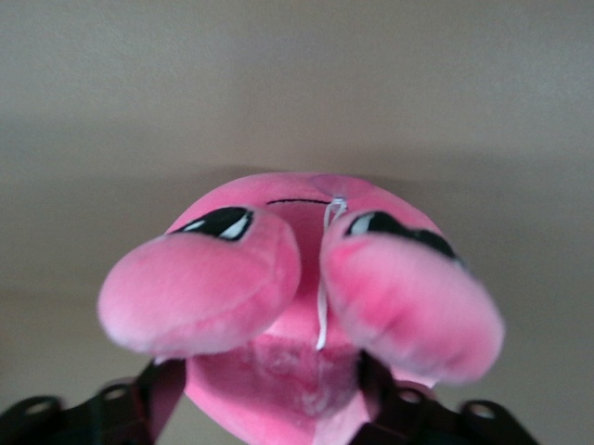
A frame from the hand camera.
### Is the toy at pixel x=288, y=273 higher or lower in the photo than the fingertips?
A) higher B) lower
A

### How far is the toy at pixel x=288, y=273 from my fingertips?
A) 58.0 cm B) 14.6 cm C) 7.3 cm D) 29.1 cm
C

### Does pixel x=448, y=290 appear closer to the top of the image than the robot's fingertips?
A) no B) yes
B

